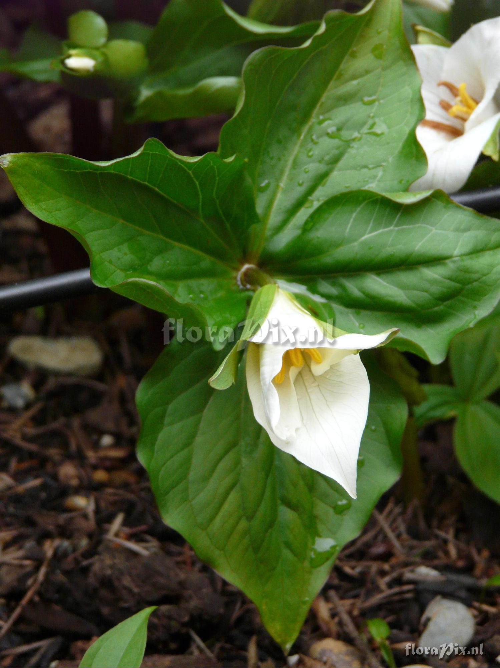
Q: What's the minimum gripper opening that fits around the broad green leaf at x=255, y=484 (millimeters)? Format: JSON
A: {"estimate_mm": 84}
Q: Does a 20 mm opening suffice to grasp the white petal at x=331, y=420 across its width? Format: JSON
A: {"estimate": false}
Q: Give me the range from the camera to the broad green leaf at x=255, y=484. In millimeters, please. Format: JSON
A: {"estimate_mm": 277}
Q: Estimate the camera's range to the white petal at x=331, y=420. In millimeters, please. Format: JSON
A: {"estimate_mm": 244}
Q: From this vantage point, how far off is the green sepal at x=248, y=330 (millimeters)? Format: JSON
A: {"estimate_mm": 251}
